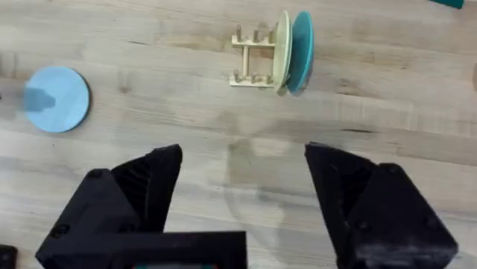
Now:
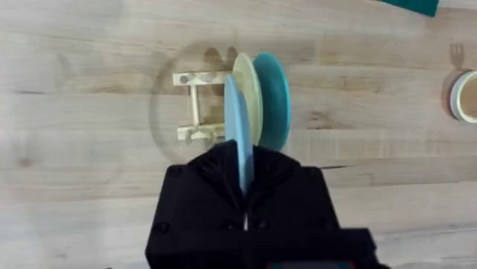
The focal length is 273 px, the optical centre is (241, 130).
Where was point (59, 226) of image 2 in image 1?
[134, 141]
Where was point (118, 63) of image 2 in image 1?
[196, 27]
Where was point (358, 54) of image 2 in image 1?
[386, 35]
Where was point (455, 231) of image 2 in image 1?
out of view
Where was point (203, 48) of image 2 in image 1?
[257, 22]
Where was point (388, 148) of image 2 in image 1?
[416, 121]
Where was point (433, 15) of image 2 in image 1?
[459, 7]
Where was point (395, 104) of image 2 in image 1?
[423, 82]
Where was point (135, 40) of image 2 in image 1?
[210, 13]
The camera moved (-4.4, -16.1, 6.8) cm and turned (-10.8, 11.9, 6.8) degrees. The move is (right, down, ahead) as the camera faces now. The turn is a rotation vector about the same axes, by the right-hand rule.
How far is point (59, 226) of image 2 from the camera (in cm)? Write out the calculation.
In image 1: (134, 141)
Lens distortion: small
Corrected for the turn = (134, 141) rotated by (10.8, -11.9, -6.8) degrees = (60, 105)
Disparity in y = 105 - 226 = -121 px
Pixels from centre = 105 - 130 = -25 px
Depth = (focal length * move down - pixels from centre * move ahead) / disparity = (273 * (-16.1) - (-25) * 6.8) / (-121) = (-4395.3 - (-170)) / (-121) = -4225.3 / (-121) = 34.9 cm
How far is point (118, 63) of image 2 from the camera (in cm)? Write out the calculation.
In image 1: (196, 27)
Lens distortion: small
Corrected for the turn = (196, 27) rotated by (10.8, -11.9, -6.8) degrees = (109, -36)
Disparity in y = -36 - 63 = -99 px
Pixels from centre = -36 - 130 = -166 px
Depth = (focal length * move down - pixels from centre * move ahead) / disparity = (273 * (-16.1) - (-166) * 6.8) / (-99) = (-4395.3 - (-1128.8)) / (-99) = -3266.5 / (-99) = 33.0 cm
